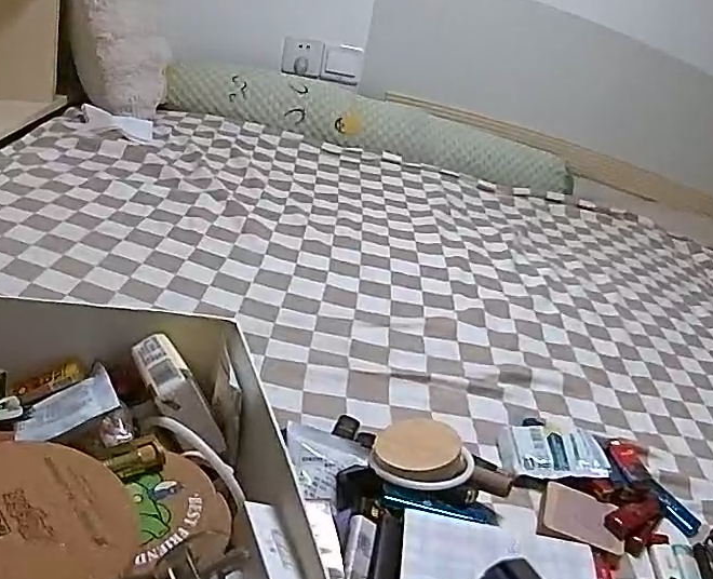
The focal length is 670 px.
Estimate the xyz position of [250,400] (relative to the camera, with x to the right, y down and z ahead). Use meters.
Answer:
(-0.058, 0.061, 0.361)

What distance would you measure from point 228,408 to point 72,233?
17.93 inches

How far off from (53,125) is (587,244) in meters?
0.964

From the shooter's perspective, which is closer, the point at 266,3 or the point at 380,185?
the point at 380,185

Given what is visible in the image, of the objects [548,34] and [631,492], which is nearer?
[631,492]

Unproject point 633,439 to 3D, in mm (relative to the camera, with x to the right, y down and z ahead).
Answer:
(296, 142, 640)

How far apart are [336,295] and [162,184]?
33.4 centimetres

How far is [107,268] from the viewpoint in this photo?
670 millimetres

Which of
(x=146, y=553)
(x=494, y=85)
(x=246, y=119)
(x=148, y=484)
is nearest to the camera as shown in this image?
(x=146, y=553)

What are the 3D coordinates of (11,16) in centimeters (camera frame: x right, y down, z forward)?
(-58.1, -51.4, 100.5)

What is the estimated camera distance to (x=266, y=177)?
106.5 cm

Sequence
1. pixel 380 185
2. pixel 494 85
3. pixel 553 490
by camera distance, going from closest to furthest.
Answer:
pixel 553 490 → pixel 380 185 → pixel 494 85

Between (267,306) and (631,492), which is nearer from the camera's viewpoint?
(631,492)

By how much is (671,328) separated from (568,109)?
71.4cm

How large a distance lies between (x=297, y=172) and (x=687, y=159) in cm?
104.3

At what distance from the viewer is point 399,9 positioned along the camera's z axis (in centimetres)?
137.1

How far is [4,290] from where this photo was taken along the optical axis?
56.6 cm

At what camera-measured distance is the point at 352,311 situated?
738 mm

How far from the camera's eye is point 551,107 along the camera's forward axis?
4.828ft

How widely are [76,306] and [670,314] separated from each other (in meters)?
0.910

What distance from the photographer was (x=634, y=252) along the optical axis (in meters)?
1.216

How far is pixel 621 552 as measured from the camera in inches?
18.13

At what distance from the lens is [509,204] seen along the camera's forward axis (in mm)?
1261
